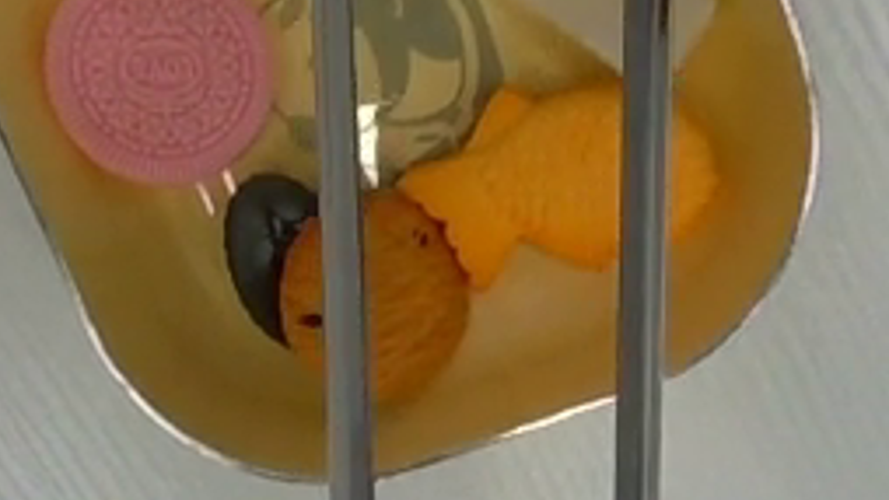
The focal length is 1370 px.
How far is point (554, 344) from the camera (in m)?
0.280
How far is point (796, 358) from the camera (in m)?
0.297
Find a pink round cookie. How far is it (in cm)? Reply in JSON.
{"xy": [155, 61], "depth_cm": 26.6}
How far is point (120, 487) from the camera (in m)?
0.306
